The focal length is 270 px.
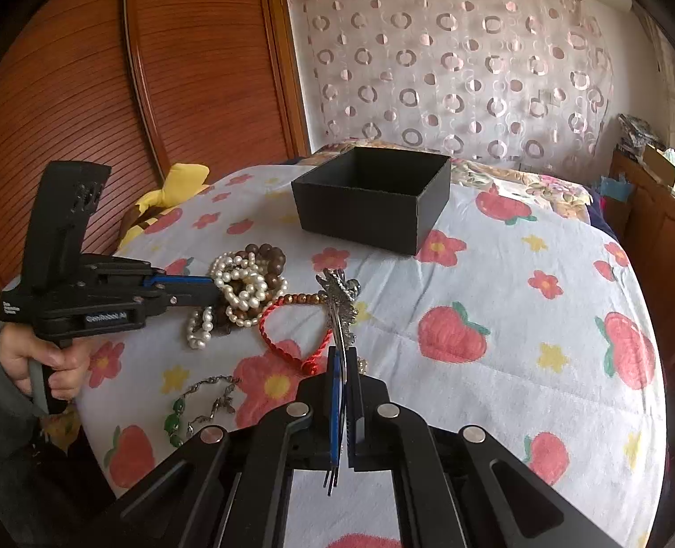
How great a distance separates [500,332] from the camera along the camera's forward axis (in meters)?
0.162

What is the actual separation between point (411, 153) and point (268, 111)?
111.7 cm

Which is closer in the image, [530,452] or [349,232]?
[530,452]

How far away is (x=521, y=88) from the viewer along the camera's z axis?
3.917 ft

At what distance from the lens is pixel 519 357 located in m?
0.144

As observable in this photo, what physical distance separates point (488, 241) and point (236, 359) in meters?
0.245

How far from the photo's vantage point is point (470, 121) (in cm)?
156.6

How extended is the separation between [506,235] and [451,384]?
0.606ft

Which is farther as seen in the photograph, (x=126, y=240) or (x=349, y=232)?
(x=126, y=240)

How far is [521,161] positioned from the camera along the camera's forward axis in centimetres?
153.5

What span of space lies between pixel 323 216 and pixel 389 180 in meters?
0.120

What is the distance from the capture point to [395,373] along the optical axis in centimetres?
15.3

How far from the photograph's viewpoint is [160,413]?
141mm

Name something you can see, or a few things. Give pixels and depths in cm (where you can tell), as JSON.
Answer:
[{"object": "red cord bracelet", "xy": [295, 339]}, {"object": "yellow plush toy", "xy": [174, 189], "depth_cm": 63.6}, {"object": "silver hair comb", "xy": [338, 299], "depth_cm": 12.9}]

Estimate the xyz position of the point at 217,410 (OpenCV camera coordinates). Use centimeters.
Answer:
(-7.6, 8.4, 14.4)

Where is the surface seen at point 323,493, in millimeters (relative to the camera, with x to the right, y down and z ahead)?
(-8, 108, 103)

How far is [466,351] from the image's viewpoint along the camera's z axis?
156mm

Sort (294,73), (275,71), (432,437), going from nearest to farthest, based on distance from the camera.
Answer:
1. (432,437)
2. (275,71)
3. (294,73)
